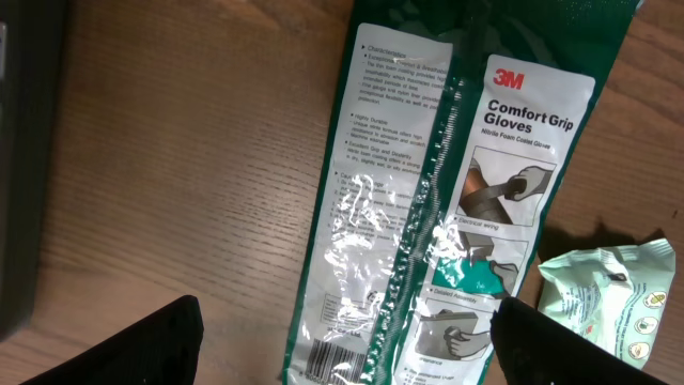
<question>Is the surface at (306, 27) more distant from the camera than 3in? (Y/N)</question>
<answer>Y</answer>
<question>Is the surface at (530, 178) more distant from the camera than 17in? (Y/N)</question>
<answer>N</answer>
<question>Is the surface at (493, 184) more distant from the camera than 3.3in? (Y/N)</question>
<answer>Y</answer>
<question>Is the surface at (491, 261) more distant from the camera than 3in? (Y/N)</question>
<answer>Y</answer>
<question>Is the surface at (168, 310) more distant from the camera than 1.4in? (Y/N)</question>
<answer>Y</answer>
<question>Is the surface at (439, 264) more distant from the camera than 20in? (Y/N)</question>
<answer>N</answer>
